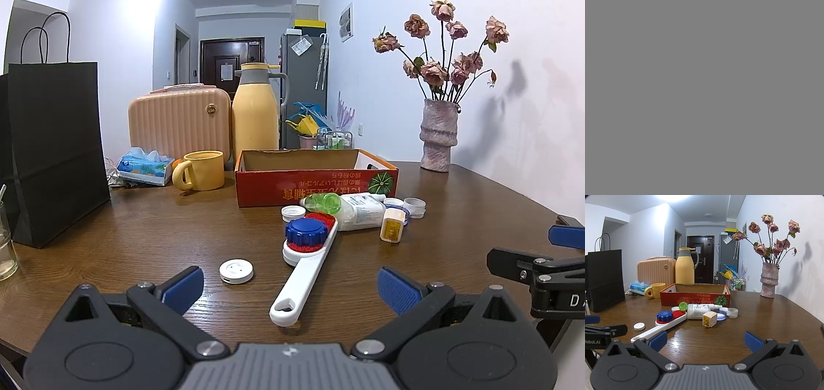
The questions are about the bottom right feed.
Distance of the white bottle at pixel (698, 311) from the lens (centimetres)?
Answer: 41.0 cm.
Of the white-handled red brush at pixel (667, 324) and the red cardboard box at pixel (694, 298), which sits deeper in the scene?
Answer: The red cardboard box.
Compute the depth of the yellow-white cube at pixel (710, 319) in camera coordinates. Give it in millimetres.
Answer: 364 mm.
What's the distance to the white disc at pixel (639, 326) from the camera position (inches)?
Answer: 13.4 in.
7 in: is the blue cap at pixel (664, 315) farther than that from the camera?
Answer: Yes.
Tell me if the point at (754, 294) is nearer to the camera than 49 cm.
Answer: No.
